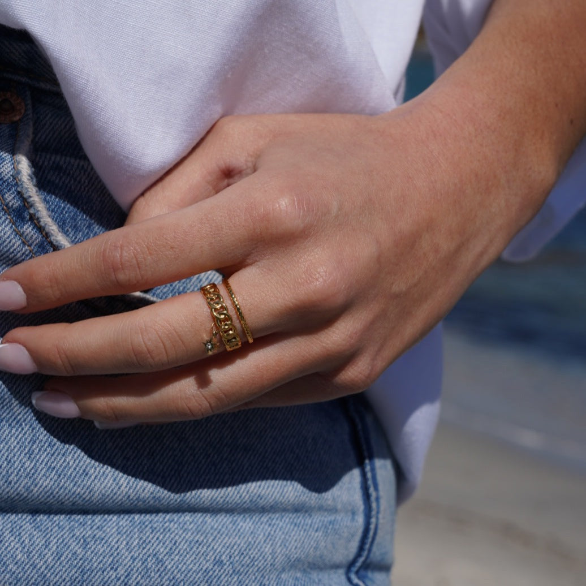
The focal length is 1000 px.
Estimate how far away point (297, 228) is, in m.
0.27
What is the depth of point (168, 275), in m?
0.27
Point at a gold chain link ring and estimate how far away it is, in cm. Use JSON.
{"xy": [221, 318], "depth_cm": 27.3}
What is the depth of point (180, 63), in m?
0.28
